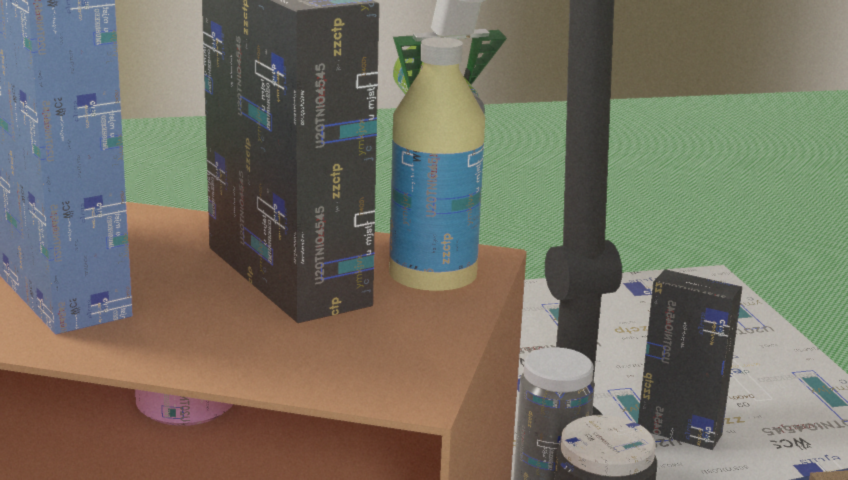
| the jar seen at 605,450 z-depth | 112.9 centimeters. |
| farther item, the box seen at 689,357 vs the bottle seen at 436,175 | The box. |
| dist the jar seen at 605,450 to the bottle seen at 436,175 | 31.9 centimeters. |
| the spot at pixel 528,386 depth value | 120.2 centimeters. |
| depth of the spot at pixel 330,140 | 89.5 centimeters. |
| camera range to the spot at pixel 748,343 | 156.1 centimeters. |
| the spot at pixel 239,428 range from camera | 106.6 centimeters. |
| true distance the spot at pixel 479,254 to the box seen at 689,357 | 34.9 centimeters. |
